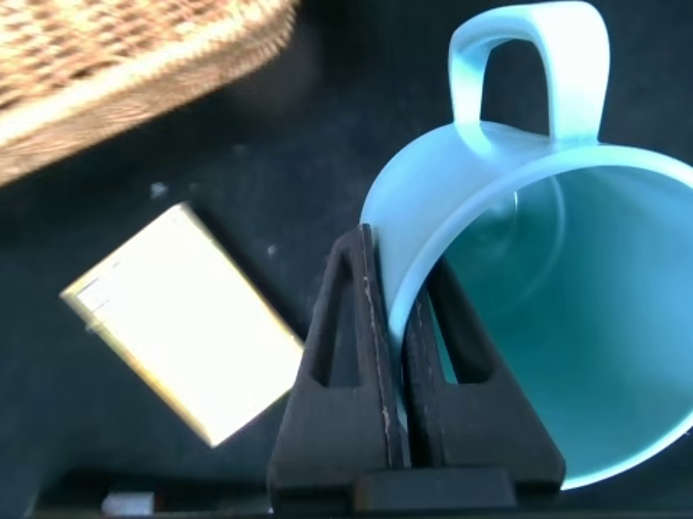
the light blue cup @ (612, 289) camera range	132 millimetres
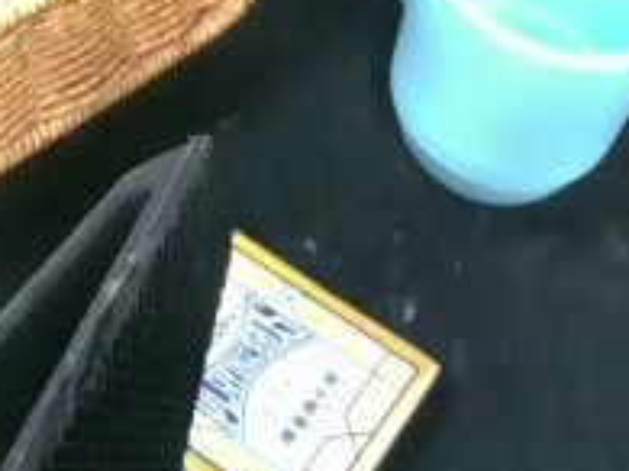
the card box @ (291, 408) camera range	285 millimetres
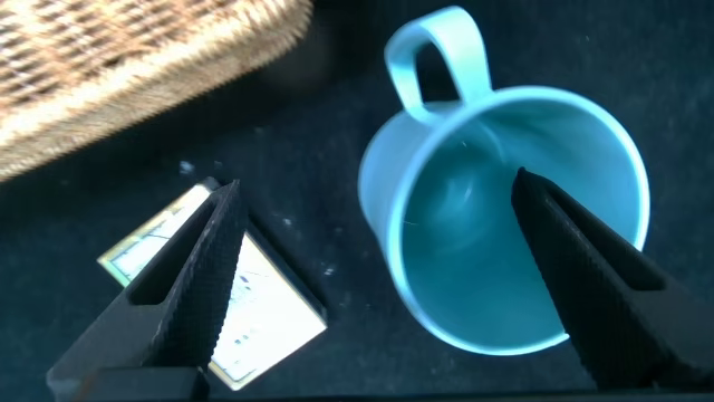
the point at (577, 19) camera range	186 millimetres
